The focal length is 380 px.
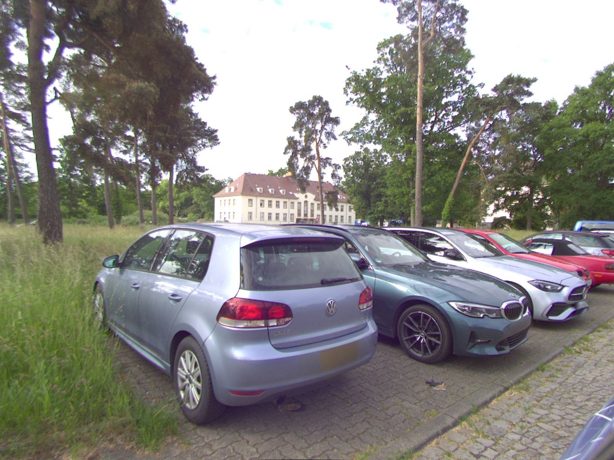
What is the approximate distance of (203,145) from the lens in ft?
161

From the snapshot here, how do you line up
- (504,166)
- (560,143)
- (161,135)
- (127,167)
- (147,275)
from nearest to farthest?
(147,275) < (127,167) < (161,135) < (504,166) < (560,143)

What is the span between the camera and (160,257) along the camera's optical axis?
3.68 m

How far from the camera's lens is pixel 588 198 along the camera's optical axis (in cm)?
5255

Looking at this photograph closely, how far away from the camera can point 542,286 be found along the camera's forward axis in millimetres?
5976

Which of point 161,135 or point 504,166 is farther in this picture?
point 504,166

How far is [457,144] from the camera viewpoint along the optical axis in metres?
55.9

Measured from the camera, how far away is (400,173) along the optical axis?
5244 cm

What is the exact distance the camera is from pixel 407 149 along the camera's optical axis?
52.2 meters

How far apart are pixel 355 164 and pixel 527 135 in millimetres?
31423

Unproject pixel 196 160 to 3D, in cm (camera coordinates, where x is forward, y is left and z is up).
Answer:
(4891, 1433, 863)

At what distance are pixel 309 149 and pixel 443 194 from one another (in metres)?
22.5

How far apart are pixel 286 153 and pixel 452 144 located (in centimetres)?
2470

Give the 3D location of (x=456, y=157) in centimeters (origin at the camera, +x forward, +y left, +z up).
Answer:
(5237, -2044, 958)

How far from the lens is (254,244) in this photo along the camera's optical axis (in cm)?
285

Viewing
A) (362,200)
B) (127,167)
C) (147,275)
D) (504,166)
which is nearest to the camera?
(147,275)

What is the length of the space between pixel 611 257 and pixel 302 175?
2114 inches

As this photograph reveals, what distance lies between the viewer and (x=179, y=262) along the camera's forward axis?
3.37 metres

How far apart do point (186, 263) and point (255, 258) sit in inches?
30.4

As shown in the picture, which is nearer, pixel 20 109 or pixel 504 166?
pixel 20 109

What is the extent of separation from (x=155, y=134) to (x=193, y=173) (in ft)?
139

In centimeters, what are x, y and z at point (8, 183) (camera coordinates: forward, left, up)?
(3879, 3084, 459)

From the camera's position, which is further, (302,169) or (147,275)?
(302,169)
